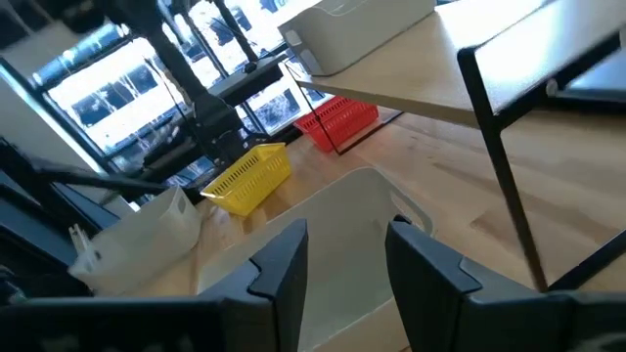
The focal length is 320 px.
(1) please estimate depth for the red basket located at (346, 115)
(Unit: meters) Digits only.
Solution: 0.580
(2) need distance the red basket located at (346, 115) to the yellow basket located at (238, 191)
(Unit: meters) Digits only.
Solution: 0.236
